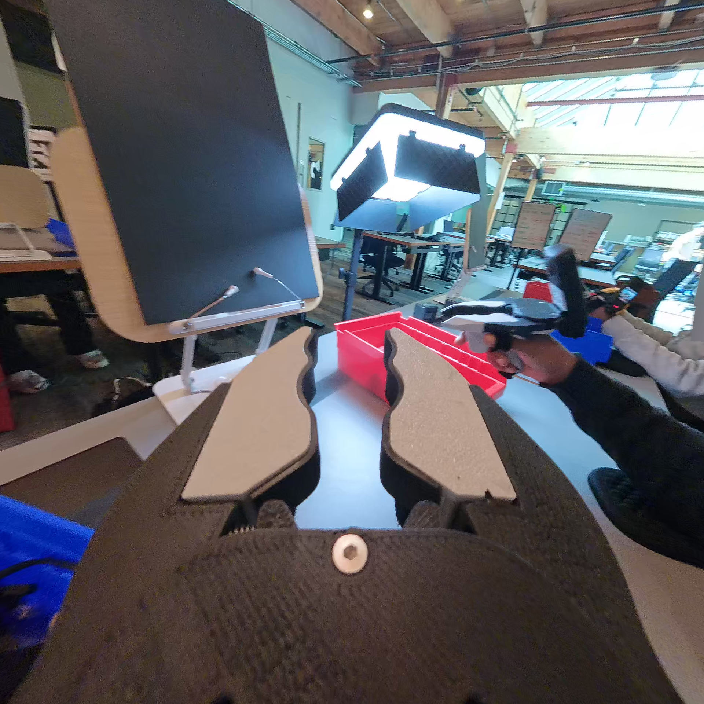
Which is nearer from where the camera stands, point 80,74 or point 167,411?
point 80,74

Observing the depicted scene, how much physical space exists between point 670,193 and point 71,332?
7907mm

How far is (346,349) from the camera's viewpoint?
0.60m

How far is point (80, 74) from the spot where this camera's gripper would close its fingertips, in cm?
43.6

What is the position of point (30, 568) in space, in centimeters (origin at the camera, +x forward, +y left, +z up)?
(22.9, 24.9, -16.8)

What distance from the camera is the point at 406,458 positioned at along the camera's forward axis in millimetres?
70

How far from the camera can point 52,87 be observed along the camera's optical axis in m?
3.45

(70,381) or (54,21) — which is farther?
(70,381)

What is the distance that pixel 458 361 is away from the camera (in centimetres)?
63.6

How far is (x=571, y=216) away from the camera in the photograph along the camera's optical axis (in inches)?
83.92

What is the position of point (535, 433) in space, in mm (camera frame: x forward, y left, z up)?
(538, -335, -149)

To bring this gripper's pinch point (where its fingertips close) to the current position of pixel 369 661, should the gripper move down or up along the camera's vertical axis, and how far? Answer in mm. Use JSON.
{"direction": "down", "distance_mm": 50}

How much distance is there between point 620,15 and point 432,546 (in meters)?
5.08

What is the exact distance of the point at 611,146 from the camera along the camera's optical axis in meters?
4.92

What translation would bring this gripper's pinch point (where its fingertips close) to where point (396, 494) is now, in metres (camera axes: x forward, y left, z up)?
(-0.069, -0.012, -0.045)

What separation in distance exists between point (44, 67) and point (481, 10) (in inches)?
207.04

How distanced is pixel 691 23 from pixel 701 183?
2.48 meters

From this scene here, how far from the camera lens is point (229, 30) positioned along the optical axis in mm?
436

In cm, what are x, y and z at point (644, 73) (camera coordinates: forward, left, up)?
(349.7, -345.8, 329.3)

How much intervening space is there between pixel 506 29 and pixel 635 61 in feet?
5.41

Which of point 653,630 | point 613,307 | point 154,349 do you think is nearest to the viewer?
point 653,630

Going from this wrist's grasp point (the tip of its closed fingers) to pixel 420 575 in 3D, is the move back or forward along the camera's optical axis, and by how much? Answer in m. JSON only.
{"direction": "back", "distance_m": 0.097}

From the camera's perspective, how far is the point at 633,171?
499.8 centimetres

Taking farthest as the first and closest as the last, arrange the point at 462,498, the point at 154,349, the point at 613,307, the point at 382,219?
1. the point at 154,349
2. the point at 613,307
3. the point at 382,219
4. the point at 462,498

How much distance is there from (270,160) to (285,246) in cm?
13.6

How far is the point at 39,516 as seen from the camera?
0.21 m

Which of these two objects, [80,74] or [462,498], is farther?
[80,74]
